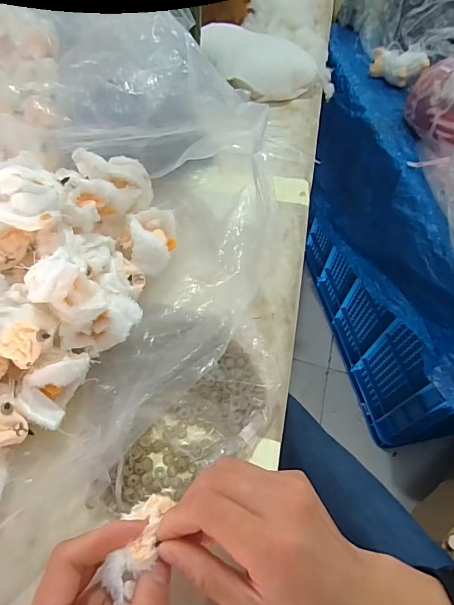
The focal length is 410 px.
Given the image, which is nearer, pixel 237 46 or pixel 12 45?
pixel 12 45

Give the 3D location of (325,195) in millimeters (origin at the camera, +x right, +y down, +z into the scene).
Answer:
(250, -275, 1041)

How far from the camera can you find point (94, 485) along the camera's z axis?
0.296 meters

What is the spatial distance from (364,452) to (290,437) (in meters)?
0.624

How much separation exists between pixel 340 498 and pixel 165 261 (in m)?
0.322

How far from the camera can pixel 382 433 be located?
100.3cm

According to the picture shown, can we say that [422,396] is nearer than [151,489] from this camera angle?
No

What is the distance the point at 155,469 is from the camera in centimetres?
32.0

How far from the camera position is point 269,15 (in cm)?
64.7

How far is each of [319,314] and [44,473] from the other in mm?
997

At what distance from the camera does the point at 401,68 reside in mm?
911

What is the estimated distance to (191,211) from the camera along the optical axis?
48.7 cm

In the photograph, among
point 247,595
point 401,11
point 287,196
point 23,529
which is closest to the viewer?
point 247,595

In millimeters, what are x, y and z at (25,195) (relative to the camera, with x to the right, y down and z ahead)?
(-151, -80, 304)

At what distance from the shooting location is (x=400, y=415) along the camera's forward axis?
942 mm

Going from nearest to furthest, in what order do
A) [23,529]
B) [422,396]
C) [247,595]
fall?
[247,595], [23,529], [422,396]

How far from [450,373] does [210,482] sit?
23.58 inches

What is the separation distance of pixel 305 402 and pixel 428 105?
710 millimetres

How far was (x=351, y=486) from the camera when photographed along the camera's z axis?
1.537ft

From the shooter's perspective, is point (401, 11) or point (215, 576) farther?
point (401, 11)

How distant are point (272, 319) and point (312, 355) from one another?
0.816m

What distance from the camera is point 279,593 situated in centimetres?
20.8

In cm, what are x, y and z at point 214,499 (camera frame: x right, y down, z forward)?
(-0.7, 10.9, 22.4)
